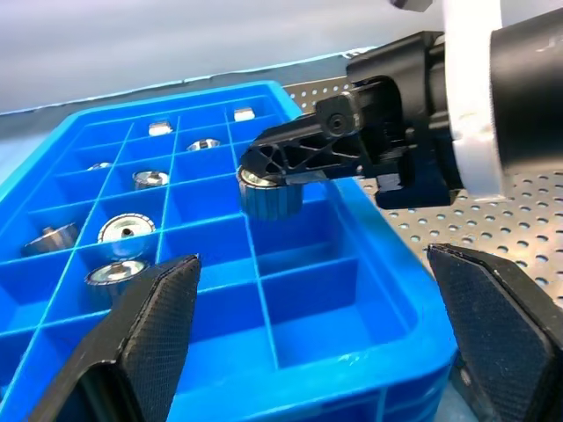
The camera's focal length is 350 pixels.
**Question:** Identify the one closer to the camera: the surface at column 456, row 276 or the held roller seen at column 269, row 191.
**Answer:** surface at column 456, row 276

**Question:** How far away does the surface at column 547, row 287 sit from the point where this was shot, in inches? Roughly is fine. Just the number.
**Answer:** 8

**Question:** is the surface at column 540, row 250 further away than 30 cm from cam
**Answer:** No.

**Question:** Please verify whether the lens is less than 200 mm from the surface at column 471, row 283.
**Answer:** Yes.

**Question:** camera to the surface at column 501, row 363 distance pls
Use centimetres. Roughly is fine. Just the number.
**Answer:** 7

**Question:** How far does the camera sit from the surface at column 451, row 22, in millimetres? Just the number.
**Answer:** 108

